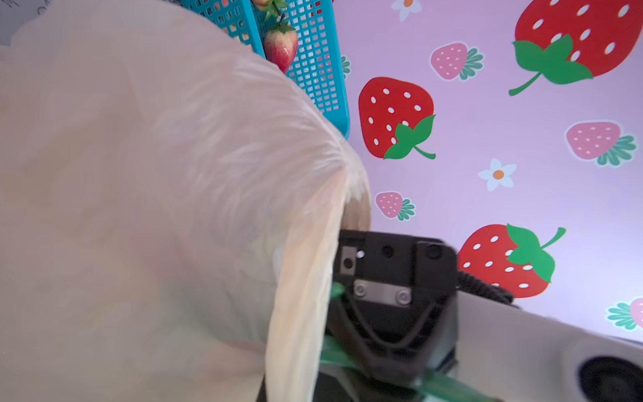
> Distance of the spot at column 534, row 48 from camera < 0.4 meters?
no
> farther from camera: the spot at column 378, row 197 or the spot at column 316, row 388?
spot at column 378, row 197
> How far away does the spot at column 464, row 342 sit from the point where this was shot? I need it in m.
0.14
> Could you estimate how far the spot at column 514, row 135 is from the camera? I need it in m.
0.60
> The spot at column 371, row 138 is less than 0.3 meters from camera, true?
no
